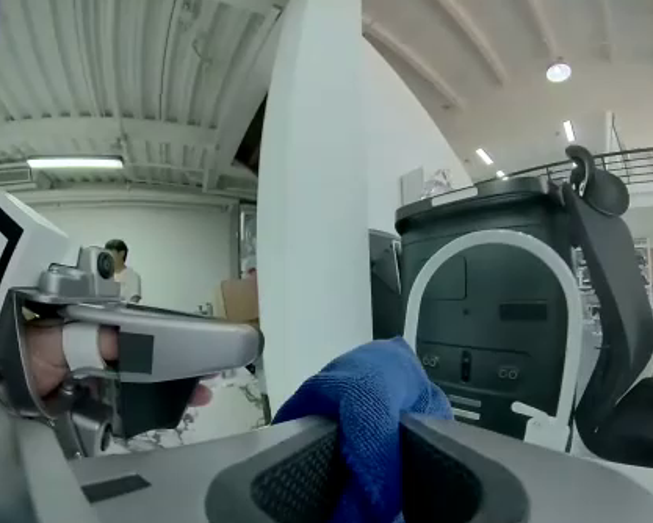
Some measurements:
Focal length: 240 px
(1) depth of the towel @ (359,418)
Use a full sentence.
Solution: In this image, the depth of the towel @ (359,418) is roughly 0.3 ft.
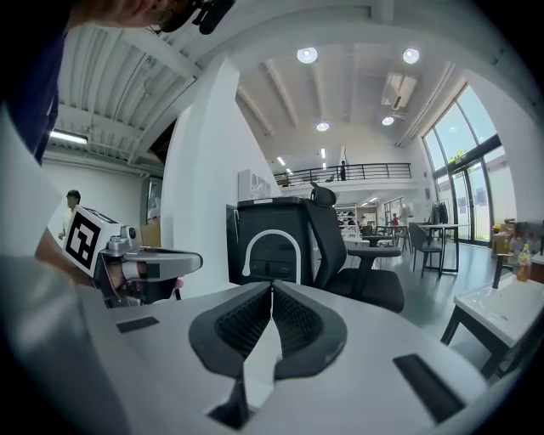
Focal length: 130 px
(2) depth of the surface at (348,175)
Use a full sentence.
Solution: In this image, the depth of the surface at (348,175) is roughly 16.8 ft.
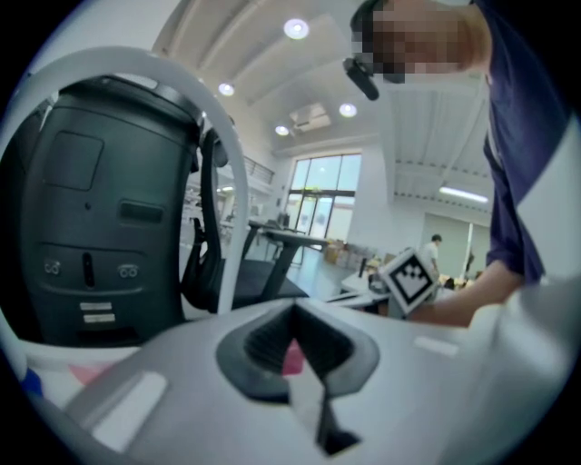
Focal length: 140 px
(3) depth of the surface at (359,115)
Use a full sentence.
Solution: In this image, the depth of the surface at (359,115) is roughly 11.6 ft.
